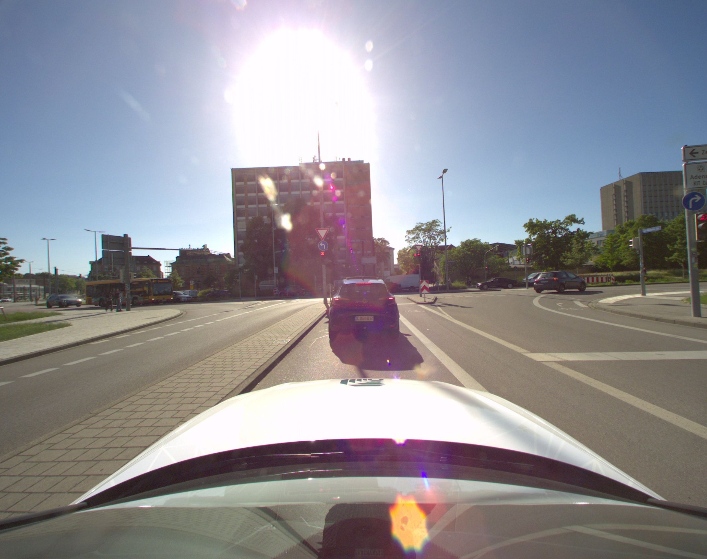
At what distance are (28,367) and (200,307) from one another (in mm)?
16898

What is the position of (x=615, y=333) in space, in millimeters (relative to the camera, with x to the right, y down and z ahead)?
(6652, 1419, 6847)

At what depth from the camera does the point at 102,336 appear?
8.73 m

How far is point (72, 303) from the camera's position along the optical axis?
36071mm

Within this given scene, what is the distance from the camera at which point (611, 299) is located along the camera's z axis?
13596 millimetres

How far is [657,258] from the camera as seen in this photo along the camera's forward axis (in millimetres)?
47393

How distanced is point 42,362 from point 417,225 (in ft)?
226

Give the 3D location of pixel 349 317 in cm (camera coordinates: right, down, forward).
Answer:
(-21, 92, 629)

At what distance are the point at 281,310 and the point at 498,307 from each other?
1095cm

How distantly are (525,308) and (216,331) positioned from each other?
42.4 ft

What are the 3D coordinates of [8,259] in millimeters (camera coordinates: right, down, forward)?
(-21971, -1131, 16621)

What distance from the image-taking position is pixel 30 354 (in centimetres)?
661

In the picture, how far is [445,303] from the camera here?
50.5 ft

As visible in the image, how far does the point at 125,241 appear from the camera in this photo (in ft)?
70.7

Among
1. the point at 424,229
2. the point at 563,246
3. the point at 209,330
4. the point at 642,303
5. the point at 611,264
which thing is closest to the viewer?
the point at 209,330

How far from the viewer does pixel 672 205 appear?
8.36 m

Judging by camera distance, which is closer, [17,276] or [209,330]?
[209,330]

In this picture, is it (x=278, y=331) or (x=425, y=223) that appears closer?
(x=278, y=331)

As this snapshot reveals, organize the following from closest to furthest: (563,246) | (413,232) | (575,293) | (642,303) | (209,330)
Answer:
1. (209,330)
2. (642,303)
3. (575,293)
4. (563,246)
5. (413,232)

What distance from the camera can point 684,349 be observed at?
17.4 ft

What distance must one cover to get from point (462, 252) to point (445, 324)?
129 feet

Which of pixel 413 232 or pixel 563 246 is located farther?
pixel 413 232

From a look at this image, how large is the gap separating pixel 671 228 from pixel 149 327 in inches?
3327
